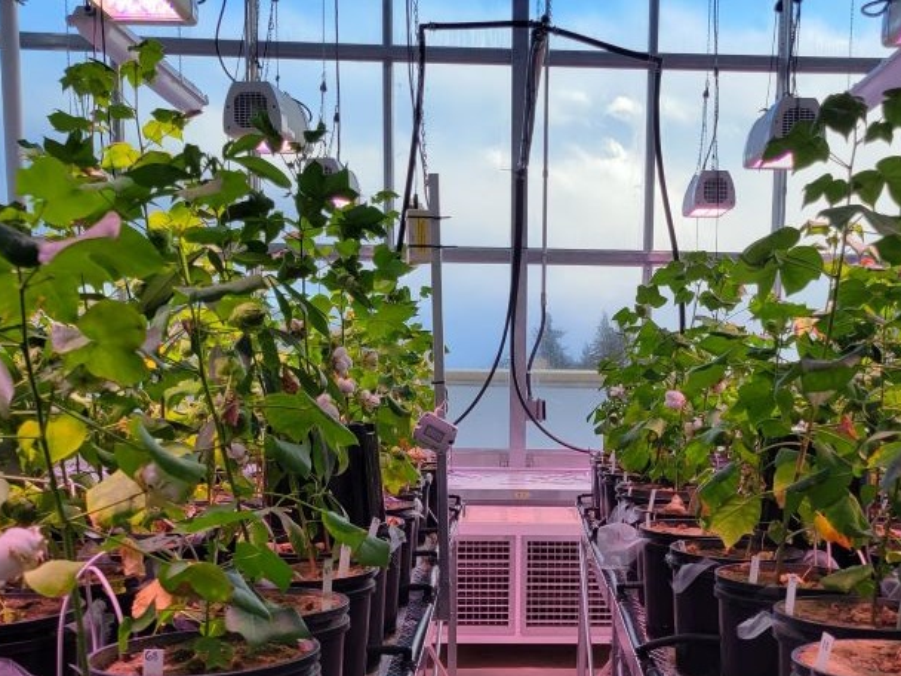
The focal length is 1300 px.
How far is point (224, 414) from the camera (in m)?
1.731
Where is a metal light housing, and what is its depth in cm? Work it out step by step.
Location: (266, 104)
Opposite edges: (225, 97), (304, 129)
Span in pixels = sqrt((304 - 225)^2 + (129 - 97)^2) = 85 px
Physical span: about 27.0 cm
Depth = focal length * physical span / span in pixels = 1300 * 27.0 / 85 = 412.9 cm
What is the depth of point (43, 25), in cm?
561.0
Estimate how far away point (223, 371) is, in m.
1.734
